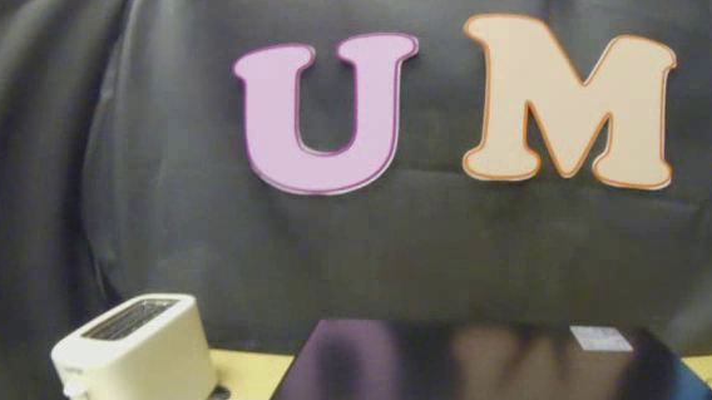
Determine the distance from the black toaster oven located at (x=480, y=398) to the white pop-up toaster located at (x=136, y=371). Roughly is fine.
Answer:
37cm
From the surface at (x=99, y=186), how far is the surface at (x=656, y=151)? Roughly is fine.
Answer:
108cm
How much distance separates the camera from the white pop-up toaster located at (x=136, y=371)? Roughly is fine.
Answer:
38cm
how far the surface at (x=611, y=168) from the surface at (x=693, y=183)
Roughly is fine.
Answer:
17cm
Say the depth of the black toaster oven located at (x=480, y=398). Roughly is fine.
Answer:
21cm
